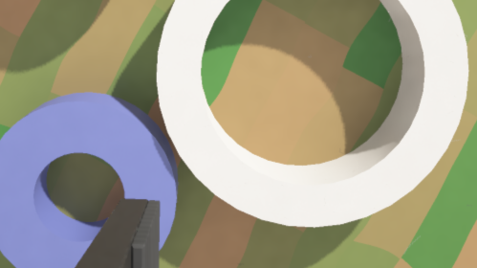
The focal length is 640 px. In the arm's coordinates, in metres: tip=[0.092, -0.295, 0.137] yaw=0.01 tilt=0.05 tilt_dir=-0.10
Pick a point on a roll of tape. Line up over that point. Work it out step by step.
Roll of tape: pixel (407, 121)
Spot straight below the gripper: (263, 129)
Offset right in the image ≈ 0.047 m
Offset up in the image ≈ 0.009 m
Image right, in the arm's axes = (cos(yaw), sin(yaw)) = (cos(0.01), sin(0.01)) = (1.000, 0.010)
Image up, in the arm's axes = (-sin(yaw), cos(yaw)) = (-0.010, 1.000)
Move = offset right × image right + offset up × image up = 0.047 × (1.000, 0.010) + 0.009 × (-0.010, 1.000) = (0.047, 0.009) m
Target = tip + move = (0.092, -0.295) + (0.047, 0.009) = (0.139, -0.286) m
Length of the move = √(0.047² + 0.009²) = 0.048 m
Lined up before the move (within 0.02 m)? 0.048 ≥ 0.02, so no
